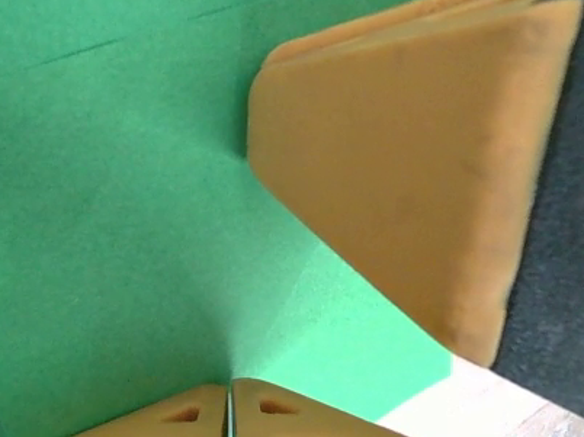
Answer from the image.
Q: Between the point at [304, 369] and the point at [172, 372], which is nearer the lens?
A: point at [172, 372]
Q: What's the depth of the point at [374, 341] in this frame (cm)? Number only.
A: 11.9
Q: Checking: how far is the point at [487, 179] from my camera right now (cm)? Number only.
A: 5.2
